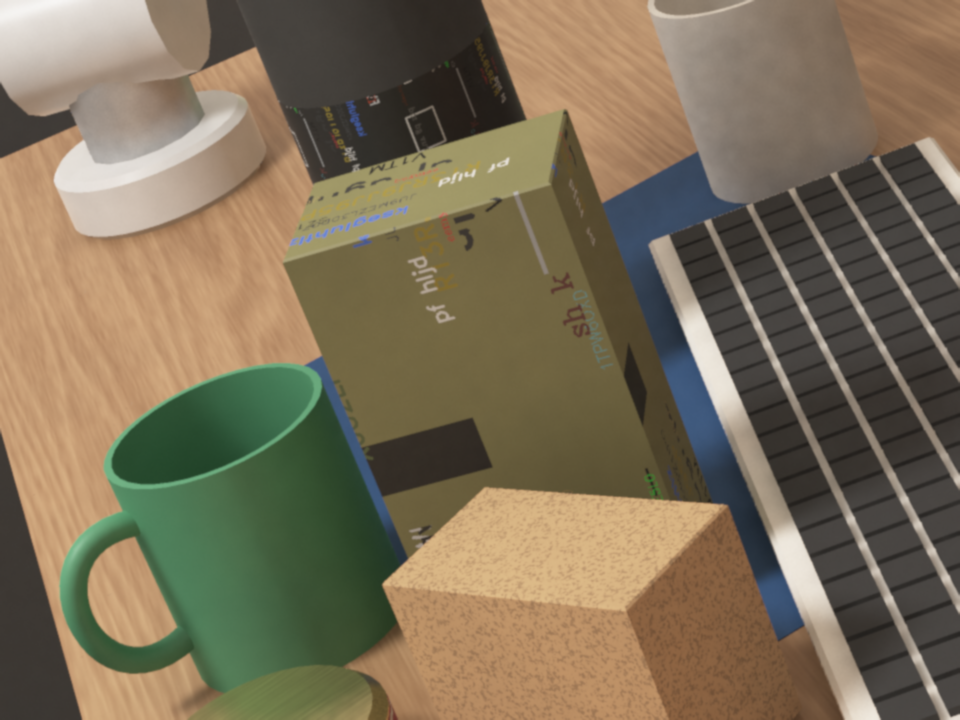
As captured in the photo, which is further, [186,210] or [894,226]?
[186,210]

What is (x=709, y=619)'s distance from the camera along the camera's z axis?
2.771ft

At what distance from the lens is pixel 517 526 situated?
88.4 centimetres

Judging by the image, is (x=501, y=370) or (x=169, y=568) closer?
(x=501, y=370)

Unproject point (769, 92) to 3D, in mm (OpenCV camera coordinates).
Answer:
(125, -115, 1217)

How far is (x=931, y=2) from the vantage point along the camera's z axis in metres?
1.389

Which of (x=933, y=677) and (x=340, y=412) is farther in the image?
(x=340, y=412)

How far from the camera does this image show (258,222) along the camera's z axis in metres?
1.452

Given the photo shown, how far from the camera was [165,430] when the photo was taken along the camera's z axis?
3.426ft

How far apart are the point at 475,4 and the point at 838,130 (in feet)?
0.734

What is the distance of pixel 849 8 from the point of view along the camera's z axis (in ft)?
4.668

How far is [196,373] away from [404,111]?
0.916 feet

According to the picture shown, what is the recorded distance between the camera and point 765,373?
105.6cm

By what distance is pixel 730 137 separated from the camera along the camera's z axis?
48.55 inches

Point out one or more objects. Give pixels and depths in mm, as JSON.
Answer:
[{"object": "box", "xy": [590, 613], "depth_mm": 827}]

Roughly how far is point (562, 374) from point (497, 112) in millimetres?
190

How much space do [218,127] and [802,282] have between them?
47.4cm

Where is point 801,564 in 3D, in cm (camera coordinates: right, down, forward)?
(10.6, 6.7, 93.0)
